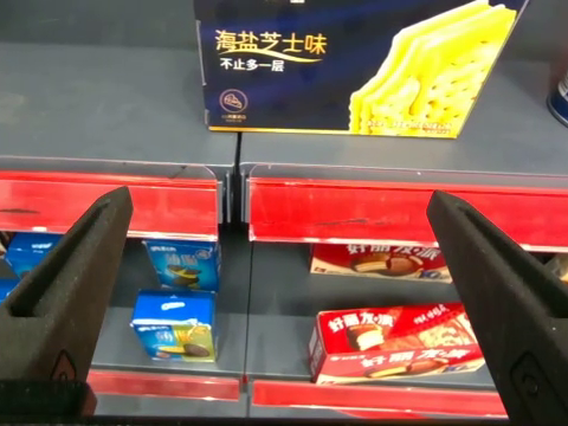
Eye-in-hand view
What's the depth of the surface at 260,202 in this frame?
A) 13 cm
B) 23 cm
B
i need the depth for the surface at 285,122
A) 12 cm
B) 6 cm
C) 3 cm
D) 24 cm
D
Which would the camera see as farther away: the surface at 385,399 or the surface at 163,71?
A) the surface at 163,71
B) the surface at 385,399
B
How far does the surface at 406,370 lie from the point of view of this shot?
A) 53 cm
B) 75 cm
A
In this picture, how far from the camera is the surface at 237,150?
A) 47 cm
B) 24 cm
C) 6 cm
D) 12 cm
B
